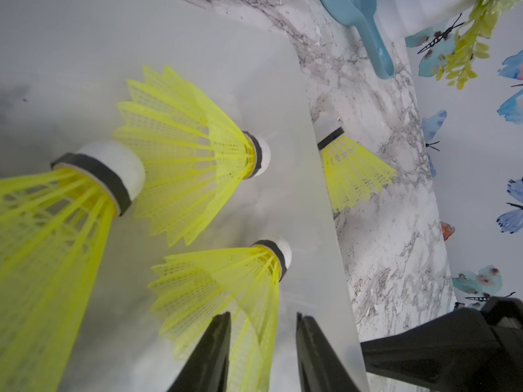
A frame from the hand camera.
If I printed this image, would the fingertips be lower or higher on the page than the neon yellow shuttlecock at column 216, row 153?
The fingertips are lower in the image.
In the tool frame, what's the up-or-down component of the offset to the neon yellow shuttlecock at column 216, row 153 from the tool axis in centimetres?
Looks like 6.1 centimeters up.
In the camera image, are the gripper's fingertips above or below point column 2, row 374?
The gripper's fingertips appear above point column 2, row 374 in the camera image.
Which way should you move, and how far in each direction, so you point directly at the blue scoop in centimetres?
Move 10.4 centimeters right and 15.4 centimeters up to align with the blue scoop.
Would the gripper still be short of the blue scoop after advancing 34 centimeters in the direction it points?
No
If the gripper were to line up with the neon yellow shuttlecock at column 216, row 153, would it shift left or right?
My answer: left.
